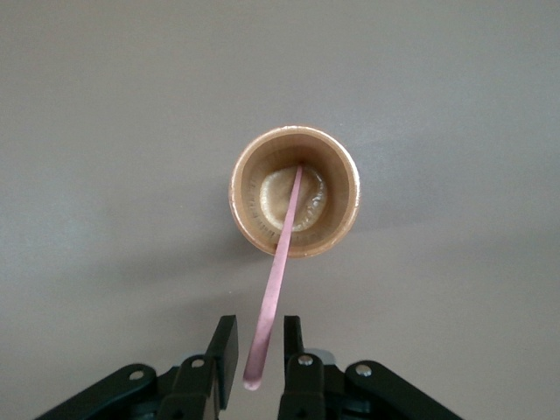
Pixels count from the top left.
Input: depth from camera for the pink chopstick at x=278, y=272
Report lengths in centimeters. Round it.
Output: 19 cm
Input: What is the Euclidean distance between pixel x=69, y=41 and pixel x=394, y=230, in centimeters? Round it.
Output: 37 cm
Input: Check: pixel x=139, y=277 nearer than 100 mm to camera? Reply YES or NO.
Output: NO
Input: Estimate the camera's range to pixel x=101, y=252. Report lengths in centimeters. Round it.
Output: 34 cm
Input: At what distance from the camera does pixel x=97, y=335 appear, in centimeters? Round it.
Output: 34 cm
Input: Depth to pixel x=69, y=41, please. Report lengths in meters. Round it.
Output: 0.33 m
